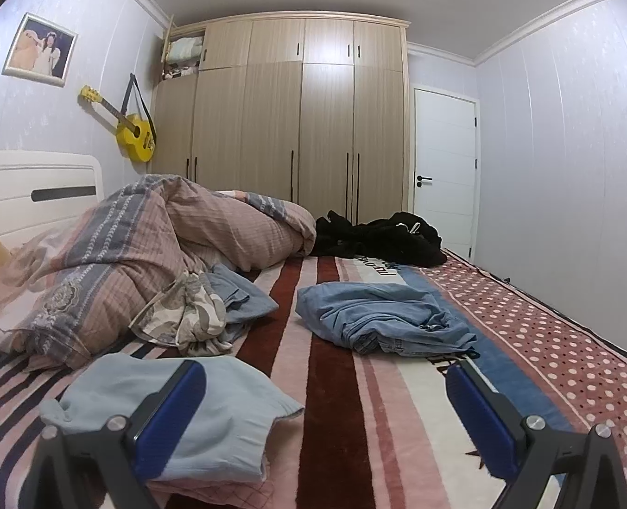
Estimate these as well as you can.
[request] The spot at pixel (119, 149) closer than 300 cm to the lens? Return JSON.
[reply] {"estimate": true}
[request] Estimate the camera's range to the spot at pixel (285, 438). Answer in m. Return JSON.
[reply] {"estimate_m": 0.277}
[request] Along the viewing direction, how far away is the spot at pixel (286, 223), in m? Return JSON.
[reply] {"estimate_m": 1.075}
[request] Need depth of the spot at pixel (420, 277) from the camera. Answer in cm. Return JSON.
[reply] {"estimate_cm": 92.0}
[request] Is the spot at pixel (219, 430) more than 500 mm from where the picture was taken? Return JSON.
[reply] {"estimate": false}
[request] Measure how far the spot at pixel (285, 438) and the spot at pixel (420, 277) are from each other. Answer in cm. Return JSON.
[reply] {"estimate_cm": 76.9}
